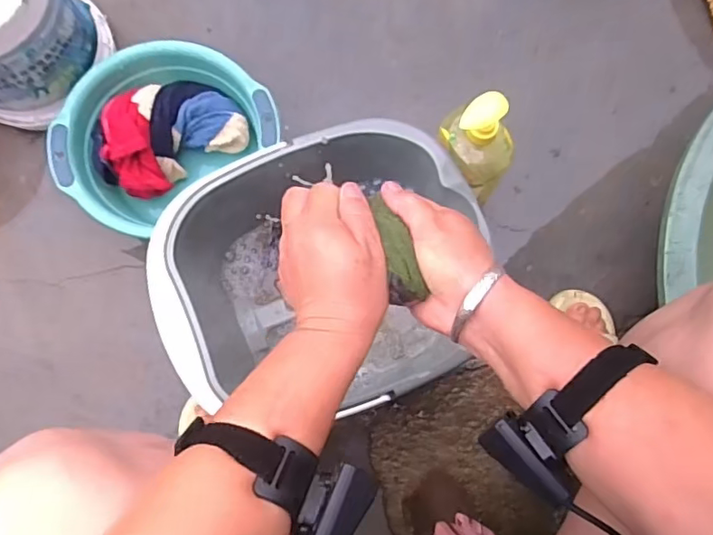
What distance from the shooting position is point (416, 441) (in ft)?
2.53

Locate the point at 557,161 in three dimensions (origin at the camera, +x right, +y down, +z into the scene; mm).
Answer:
(310, -163, 826)

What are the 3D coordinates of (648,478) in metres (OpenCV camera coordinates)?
(0.163, 0.118, 0.292)

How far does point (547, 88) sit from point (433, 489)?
610 millimetres

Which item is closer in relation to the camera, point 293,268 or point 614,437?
point 614,437

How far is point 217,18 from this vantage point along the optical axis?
2.920 feet

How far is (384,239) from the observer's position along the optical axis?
0.40 metres

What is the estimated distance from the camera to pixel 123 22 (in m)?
0.89

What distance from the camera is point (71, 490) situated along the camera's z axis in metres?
0.32

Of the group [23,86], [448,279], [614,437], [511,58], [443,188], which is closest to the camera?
[614,437]

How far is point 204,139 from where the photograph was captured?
0.81m

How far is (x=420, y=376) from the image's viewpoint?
23.88 inches

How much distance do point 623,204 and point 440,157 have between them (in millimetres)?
323

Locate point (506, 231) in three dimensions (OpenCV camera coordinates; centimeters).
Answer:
(22.4, -5.2, 80.0)

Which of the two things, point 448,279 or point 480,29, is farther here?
point 480,29

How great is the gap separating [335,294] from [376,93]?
56.2 centimetres

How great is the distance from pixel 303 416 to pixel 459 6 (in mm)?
751

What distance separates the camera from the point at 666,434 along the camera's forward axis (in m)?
0.29

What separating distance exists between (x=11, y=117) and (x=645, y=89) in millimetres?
933

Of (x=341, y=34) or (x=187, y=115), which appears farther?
(x=341, y=34)

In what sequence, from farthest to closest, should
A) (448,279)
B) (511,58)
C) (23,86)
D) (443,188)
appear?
(511,58) > (23,86) > (443,188) > (448,279)

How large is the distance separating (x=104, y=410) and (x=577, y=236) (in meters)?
0.72

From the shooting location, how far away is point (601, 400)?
317 mm
